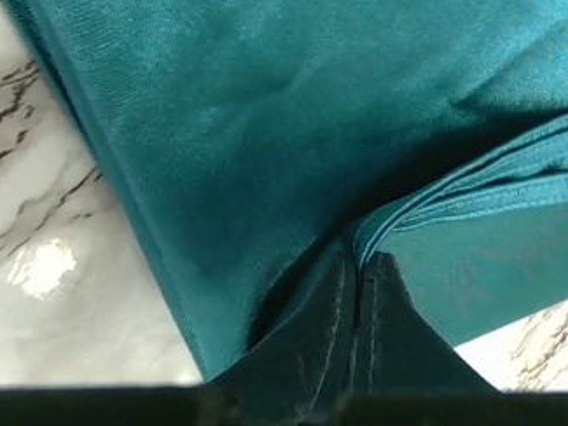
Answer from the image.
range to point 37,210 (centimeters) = 13.3
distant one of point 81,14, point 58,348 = point 58,348
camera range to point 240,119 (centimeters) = 13.6
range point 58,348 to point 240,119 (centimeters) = 6.1
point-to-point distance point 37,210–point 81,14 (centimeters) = 3.9
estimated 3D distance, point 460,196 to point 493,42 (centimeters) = 3.8
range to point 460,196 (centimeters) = 16.6
